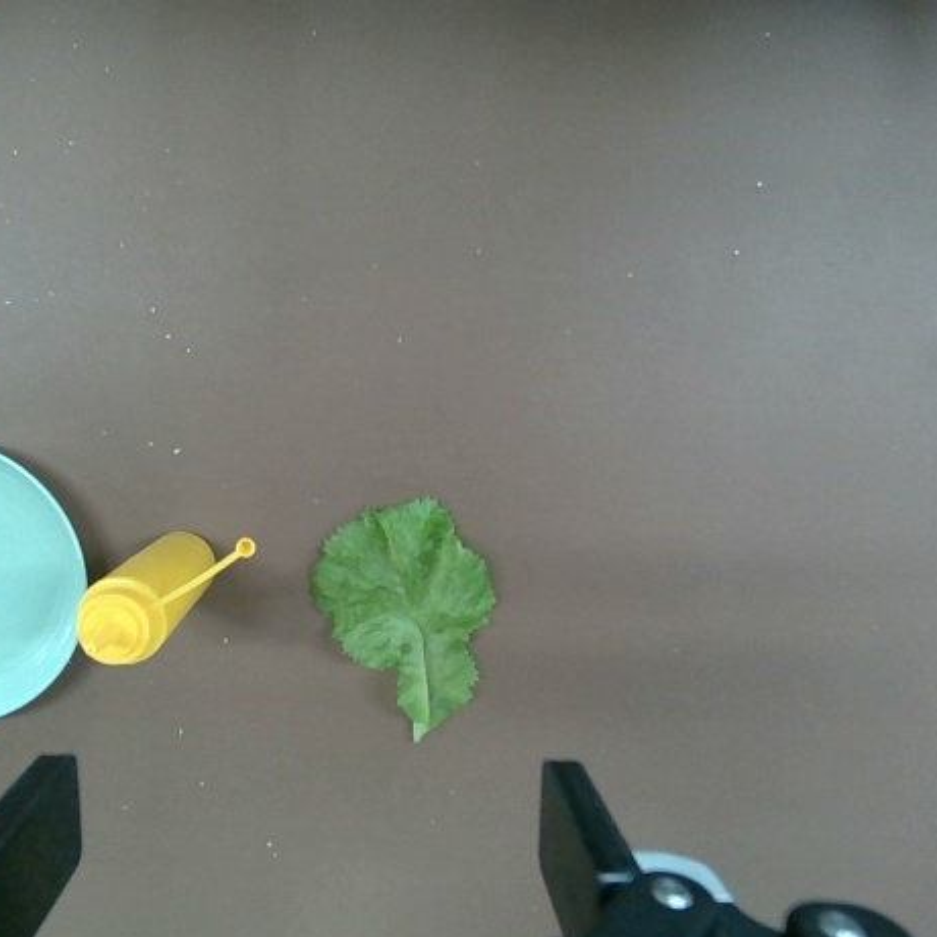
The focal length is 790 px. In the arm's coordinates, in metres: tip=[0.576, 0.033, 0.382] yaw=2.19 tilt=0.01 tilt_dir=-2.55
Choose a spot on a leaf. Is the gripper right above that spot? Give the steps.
Leaf: at (402, 589)
Spot straight below the gripper: (349, 522)
Error right in the image ≈ 0.035 m
Error up in the image ≈ -0.046 m
Image right, in the arm's axes = (cos(yaw), sin(yaw)) = (cos(2.19), sin(2.19)) = (-0.580, 0.814)
Image up, in the arm's axes = (-sin(yaw), cos(yaw)) = (-0.814, -0.580)
Move = error right × image right + error up × image up = 0.035 × (-0.580, 0.814) + (-0.046) × (-0.814, -0.580) = (0.017, 0.055) m
Target = tip + move = (0.576, 0.033) + (0.017, 0.055) = (0.593, 0.088) m
Distance to move = √(0.017² + 0.055²) = 0.058 m
Lined up (within 0.02 m)? 0.058 ≥ 0.02, so no
